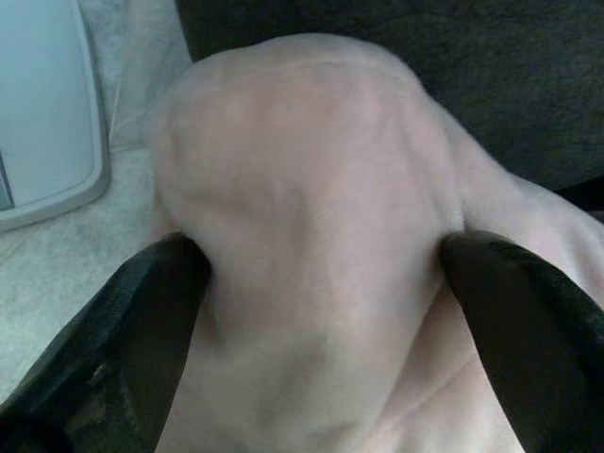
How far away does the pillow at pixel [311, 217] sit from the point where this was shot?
Around 7.4 cm.
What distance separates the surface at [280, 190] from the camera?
Around 7.7 cm.
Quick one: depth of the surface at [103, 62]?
It's about 37.4 cm away.
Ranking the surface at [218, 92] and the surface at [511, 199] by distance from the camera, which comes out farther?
The surface at [511, 199] is the more distant one.
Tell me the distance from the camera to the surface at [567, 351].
Roughly 6.1 cm from the viewpoint.
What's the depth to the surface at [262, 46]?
About 8.2 cm from the camera.
